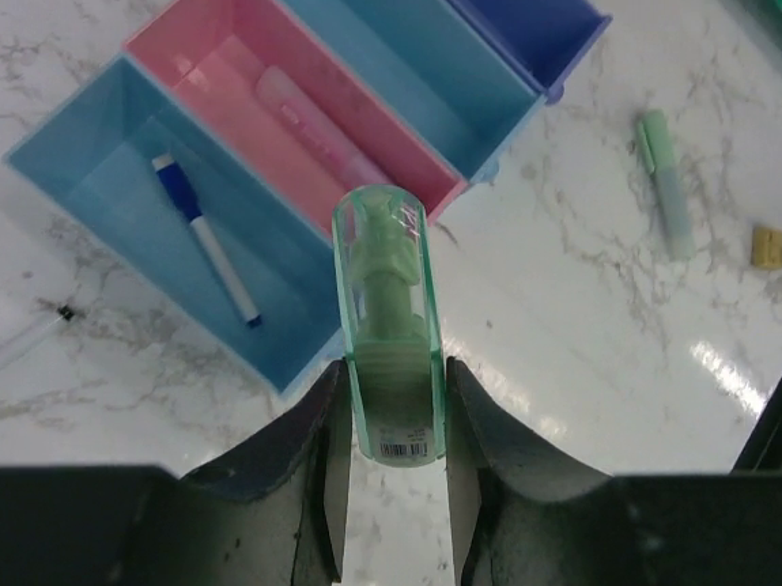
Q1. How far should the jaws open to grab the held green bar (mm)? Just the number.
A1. 24

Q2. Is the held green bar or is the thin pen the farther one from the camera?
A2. thin pen

